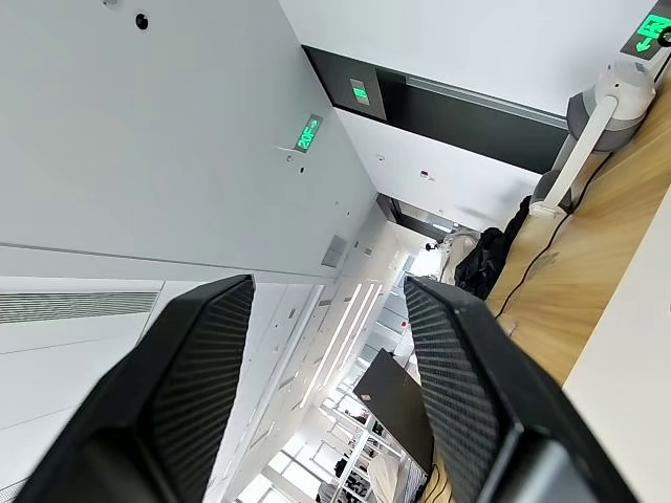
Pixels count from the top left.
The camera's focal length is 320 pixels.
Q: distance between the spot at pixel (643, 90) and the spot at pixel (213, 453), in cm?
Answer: 69.6 cm
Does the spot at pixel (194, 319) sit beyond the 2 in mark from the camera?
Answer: yes
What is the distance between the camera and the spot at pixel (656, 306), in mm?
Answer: 276 mm
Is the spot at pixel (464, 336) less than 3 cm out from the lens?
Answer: no
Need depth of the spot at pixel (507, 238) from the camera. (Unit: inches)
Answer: 42.4 in
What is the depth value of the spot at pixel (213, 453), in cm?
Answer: 7.6 cm
